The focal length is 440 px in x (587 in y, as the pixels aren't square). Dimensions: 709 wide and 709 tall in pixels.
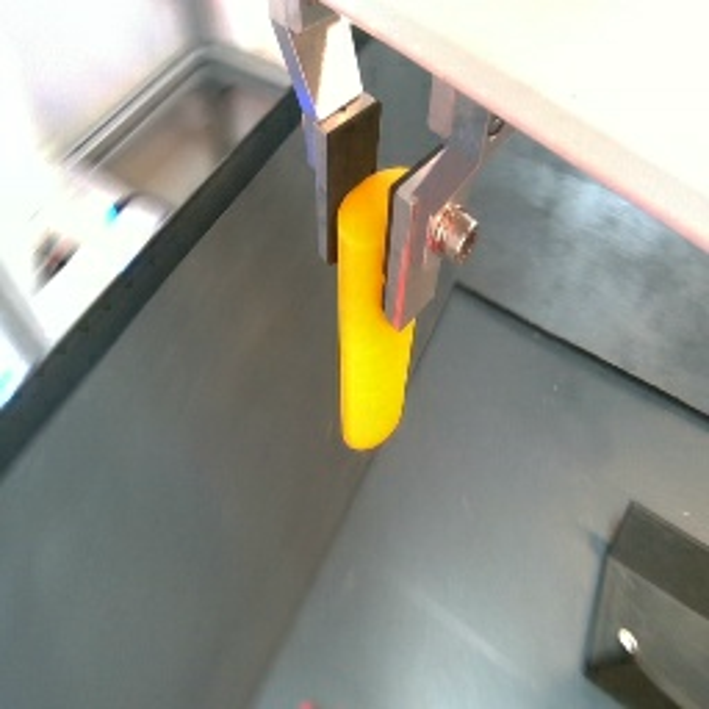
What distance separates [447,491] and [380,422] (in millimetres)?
225

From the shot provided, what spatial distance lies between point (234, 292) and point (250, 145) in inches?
3.95

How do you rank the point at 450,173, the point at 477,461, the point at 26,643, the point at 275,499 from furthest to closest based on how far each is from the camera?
the point at 477,461
the point at 275,499
the point at 26,643
the point at 450,173

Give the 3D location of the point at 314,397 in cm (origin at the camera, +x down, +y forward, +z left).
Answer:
(2.5, 37.0, 2.7)

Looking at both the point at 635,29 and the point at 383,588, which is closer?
the point at 635,29

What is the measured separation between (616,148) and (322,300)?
0.32 metres

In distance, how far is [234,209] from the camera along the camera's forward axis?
13.02 inches

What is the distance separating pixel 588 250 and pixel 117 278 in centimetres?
43.6

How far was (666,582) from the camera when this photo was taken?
34.7cm

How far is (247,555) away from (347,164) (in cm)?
25.7

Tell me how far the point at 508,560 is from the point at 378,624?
0.390 feet

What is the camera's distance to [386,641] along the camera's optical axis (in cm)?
34.6

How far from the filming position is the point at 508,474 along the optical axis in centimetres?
40.3

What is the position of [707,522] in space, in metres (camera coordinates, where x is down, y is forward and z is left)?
(0.109, 0.378, -0.318)

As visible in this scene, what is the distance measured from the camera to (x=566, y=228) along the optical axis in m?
0.45

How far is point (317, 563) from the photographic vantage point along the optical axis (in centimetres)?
36.6

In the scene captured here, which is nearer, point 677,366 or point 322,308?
point 322,308

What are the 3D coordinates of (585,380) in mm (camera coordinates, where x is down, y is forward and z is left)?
(18, 445, -247)

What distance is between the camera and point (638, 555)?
0.35 metres

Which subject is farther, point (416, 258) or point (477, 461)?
point (477, 461)

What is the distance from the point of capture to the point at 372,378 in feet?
0.58

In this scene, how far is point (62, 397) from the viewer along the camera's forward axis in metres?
0.26

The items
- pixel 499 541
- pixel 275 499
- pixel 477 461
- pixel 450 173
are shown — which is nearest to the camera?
pixel 450 173
